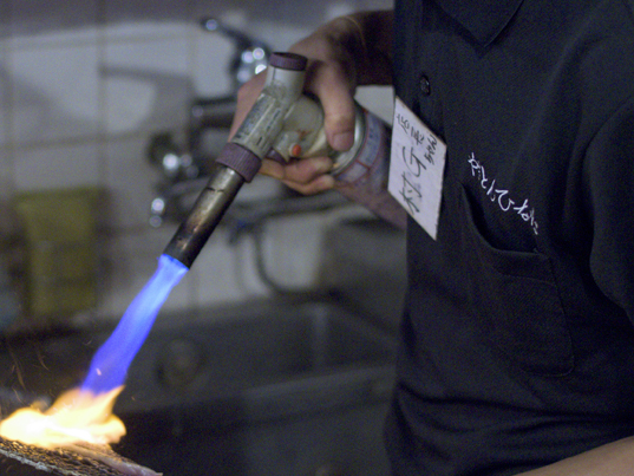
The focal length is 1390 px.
What width must the gripper clear to close on the torch nozzle at column 242, row 155, in feet?
=> Something like 0.1 ft.
How long is the white name tag at column 416, row 168 in reality, in feet?
=> Around 0.3 ft long.
which of the white name tag at column 416, row 168 and the kitchen faucet at column 208, row 145 does the camera see from farther away
=> The kitchen faucet is farther.
How long does the torch nozzle at column 242, row 155 measure from end to end, in feet?
=> 0.5 ft end to end.
